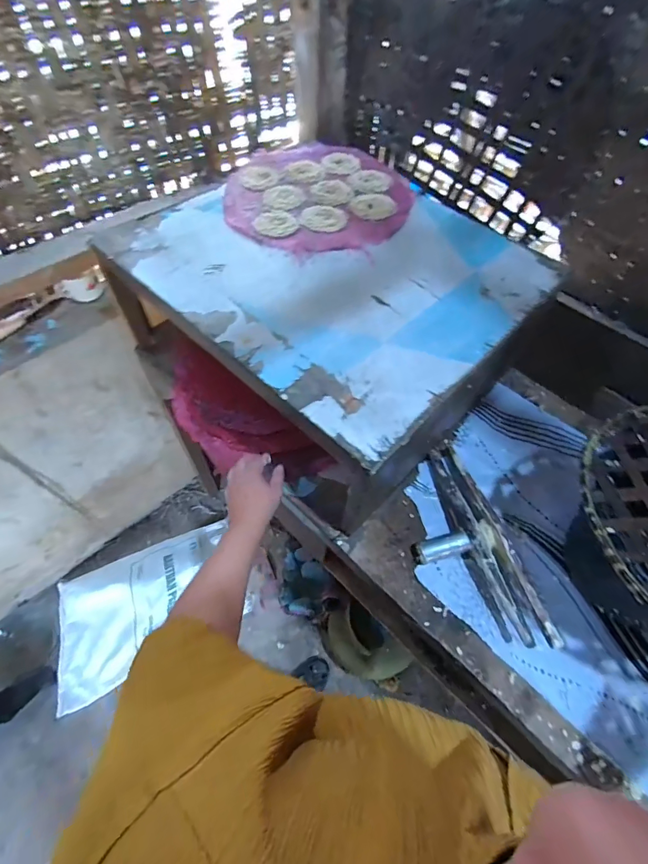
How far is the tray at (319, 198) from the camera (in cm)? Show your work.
Edges: (223, 213), (414, 195)
Physical size: about 36.0 cm
Size in pixels = sqrt((414 - 223)^2 + (213 - 195)^2) = 192 px
Focal length: about 410 px
Distance = focal length * physical size / size in pixels = 410 * 36.0 / 192 = 76.9 cm
